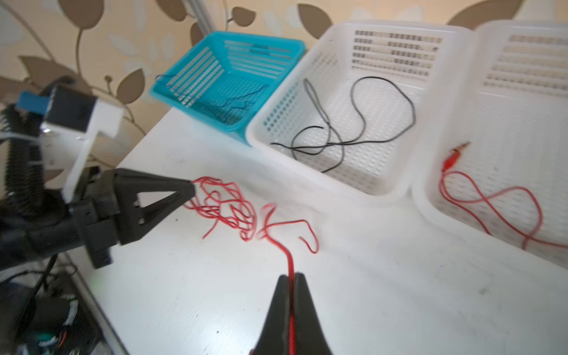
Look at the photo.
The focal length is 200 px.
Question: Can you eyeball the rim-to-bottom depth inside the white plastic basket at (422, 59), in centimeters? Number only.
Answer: 10.1

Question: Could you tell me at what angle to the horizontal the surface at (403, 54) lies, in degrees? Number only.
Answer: 75

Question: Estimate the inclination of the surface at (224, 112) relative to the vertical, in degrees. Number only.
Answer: 87

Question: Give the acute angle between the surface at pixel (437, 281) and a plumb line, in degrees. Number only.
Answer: 90

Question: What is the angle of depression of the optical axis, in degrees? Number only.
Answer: 56

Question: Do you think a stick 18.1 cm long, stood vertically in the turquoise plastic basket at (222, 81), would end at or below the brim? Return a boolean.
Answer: False

